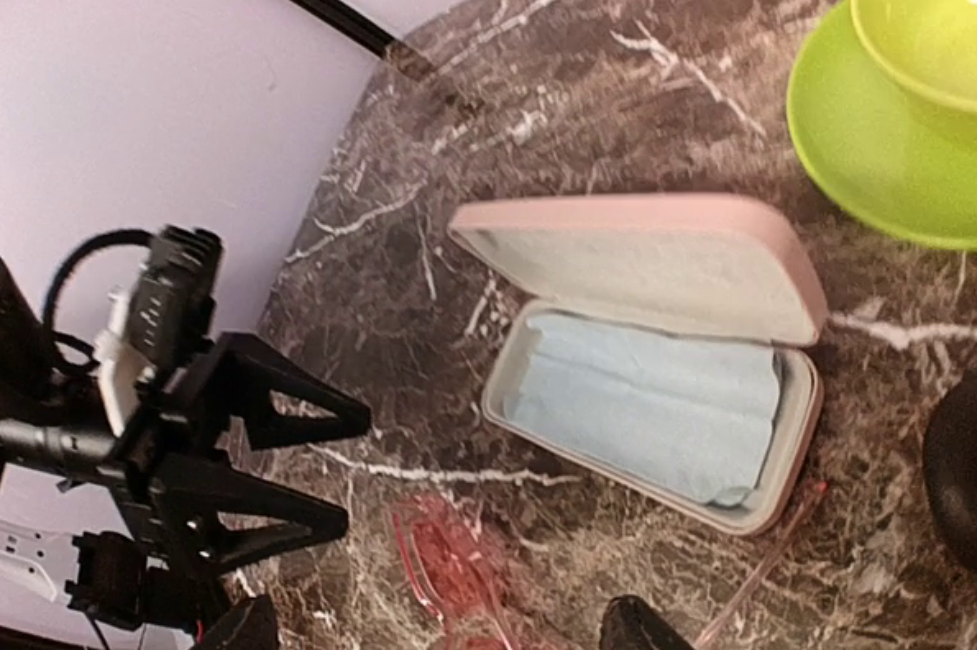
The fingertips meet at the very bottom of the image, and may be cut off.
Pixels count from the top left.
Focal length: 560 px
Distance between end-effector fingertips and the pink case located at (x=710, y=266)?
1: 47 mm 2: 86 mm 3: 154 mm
3
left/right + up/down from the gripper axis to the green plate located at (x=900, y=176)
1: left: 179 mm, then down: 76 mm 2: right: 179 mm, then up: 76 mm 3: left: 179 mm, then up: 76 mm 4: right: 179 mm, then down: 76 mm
2
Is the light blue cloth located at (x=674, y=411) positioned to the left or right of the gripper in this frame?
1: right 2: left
1
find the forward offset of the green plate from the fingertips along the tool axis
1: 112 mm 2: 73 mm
1
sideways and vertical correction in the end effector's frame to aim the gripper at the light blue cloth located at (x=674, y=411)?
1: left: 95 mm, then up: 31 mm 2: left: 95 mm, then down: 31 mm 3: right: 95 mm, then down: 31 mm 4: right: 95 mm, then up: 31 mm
3
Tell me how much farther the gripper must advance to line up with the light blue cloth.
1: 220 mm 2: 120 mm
2
